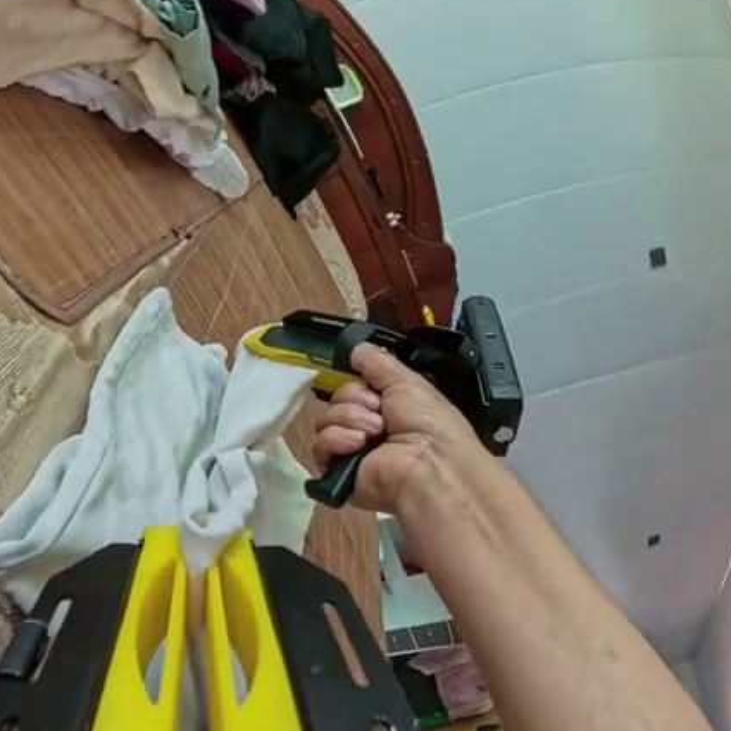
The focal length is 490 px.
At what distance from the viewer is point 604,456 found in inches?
151.90

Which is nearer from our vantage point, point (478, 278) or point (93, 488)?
point (93, 488)

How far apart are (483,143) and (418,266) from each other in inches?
33.25

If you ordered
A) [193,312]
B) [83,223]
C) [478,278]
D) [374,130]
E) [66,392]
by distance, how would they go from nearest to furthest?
[66,392] < [83,223] < [193,312] < [374,130] < [478,278]

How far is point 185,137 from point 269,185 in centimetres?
121.8

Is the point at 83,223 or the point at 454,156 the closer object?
the point at 83,223

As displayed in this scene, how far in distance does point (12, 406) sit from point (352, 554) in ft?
3.031

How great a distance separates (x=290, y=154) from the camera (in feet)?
6.761

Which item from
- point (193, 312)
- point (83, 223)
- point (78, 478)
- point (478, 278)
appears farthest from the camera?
point (478, 278)

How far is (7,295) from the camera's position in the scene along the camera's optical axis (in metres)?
0.276

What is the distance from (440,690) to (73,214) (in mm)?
4795

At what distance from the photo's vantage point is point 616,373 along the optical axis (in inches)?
139.30

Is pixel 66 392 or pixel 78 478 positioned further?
pixel 66 392

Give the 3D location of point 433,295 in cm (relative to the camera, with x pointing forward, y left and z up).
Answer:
(315.4, -42.3, 43.3)

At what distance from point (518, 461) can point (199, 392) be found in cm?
360.9

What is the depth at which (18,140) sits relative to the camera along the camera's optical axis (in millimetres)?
410

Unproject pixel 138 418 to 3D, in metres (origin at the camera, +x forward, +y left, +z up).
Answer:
(0.368, 0.180, -0.036)

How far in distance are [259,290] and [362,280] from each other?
1.839m

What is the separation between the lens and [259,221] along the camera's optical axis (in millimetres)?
1448

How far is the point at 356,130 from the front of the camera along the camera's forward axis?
106.00 inches

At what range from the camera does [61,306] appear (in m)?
0.351

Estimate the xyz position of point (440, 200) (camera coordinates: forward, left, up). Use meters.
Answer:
(3.053, -0.484, 0.993)

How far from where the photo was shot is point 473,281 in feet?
10.770
